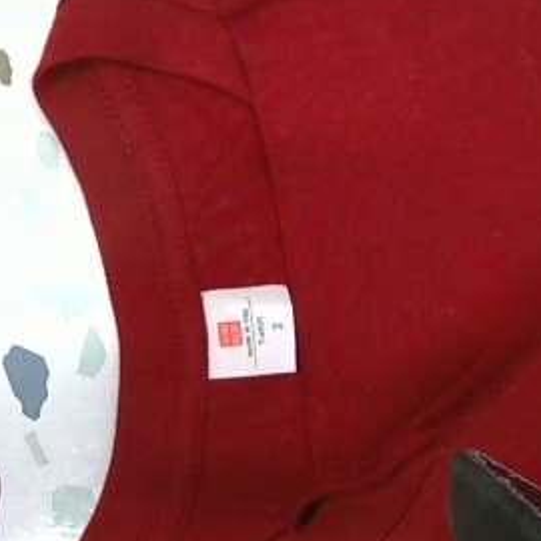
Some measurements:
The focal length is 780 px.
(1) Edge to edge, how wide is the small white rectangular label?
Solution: 24 millimetres
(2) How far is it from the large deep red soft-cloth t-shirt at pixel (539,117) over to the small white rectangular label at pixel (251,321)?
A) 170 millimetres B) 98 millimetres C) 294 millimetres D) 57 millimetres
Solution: B
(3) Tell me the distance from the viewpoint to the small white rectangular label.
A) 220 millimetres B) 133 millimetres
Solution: A
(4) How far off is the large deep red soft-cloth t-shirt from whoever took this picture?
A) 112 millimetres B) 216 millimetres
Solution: B
